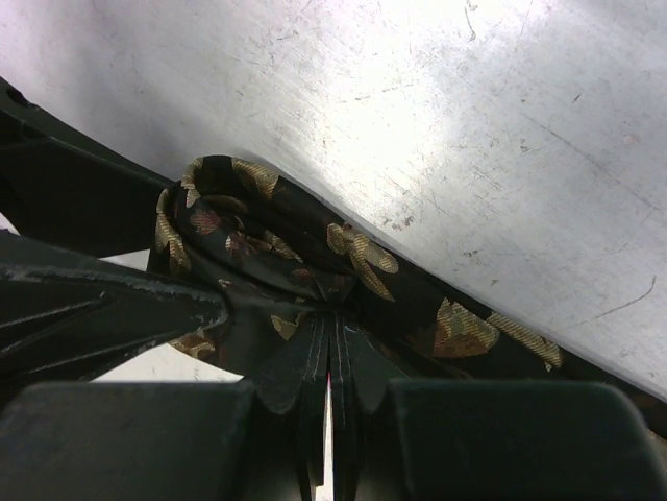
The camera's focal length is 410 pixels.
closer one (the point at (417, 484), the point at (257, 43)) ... point at (417, 484)
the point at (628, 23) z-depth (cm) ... 10
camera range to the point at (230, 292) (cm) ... 13
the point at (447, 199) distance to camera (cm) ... 13
